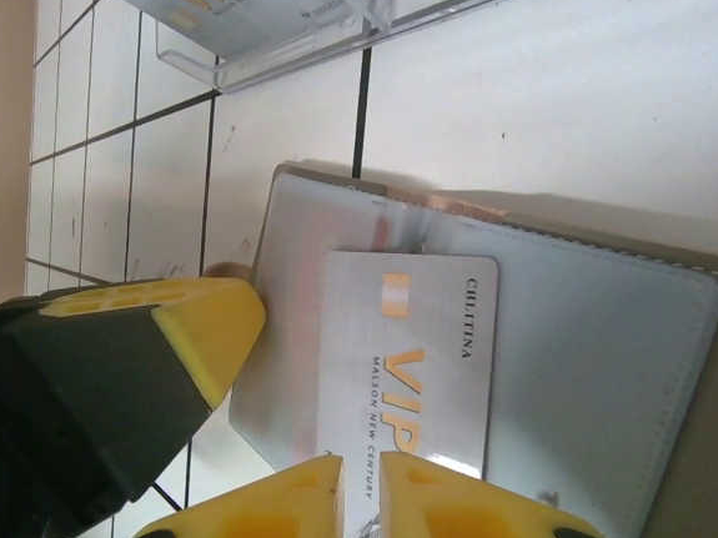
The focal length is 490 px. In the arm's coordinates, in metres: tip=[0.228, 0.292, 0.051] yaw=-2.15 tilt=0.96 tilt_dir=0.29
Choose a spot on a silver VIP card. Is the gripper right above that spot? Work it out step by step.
Silver VIP card: pixel (408, 367)
Going straight down, the gripper lands at: (458, 453)
Gap right in the picture ≈ -0.013 m
Gap up in the picture ≈ 0.019 m
Picture right, in the arm's axes = (cos(yaw), sin(yaw)) = (cos(-2.15), sin(-2.15)) = (-0.547, -0.837)
Picture up, in the arm's axes = (-sin(yaw), cos(yaw)) = (0.837, -0.547)
Move = gap right × picture right + gap up × picture up = -0.013 × (-0.547, -0.837) + 0.019 × (0.837, -0.547) = (0.023, 0.000) m
Goal = tip + move = (0.228, 0.292) + (0.023, 0.000) = (0.251, 0.292) m
Distance to move = √(0.023² + 0.000²) = 0.023 m
Lined up (within 0.02 m)? 0.023 ≥ 0.02, so no
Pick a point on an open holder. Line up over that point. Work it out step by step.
Open holder: pixel (627, 355)
Going straight down, the gripper lands at: (458, 453)
Gap right in the picture ≈ 0.037 m
Gap up in the picture ≈ 0.022 m
Picture right, in the arm's axes = (cos(yaw), sin(yaw)) = (cos(-2.15), sin(-2.15)) = (-0.547, -0.837)
Picture up, in the arm's axes = (-sin(yaw), cos(yaw)) = (0.837, -0.547)
Move = gap right × picture right + gap up × picture up = 0.037 × (-0.547, -0.837) + 0.022 × (0.837, -0.547) = (-0.002, -0.043) m
Goal = tip + move = (0.228, 0.292) + (-0.002, -0.043) = (0.226, 0.249) m
Distance to move = √((-0.002)² + (-0.043)²) = 0.043 m
Lined up to begin with (within 0.02 m)? 0.043 ≥ 0.02, so no
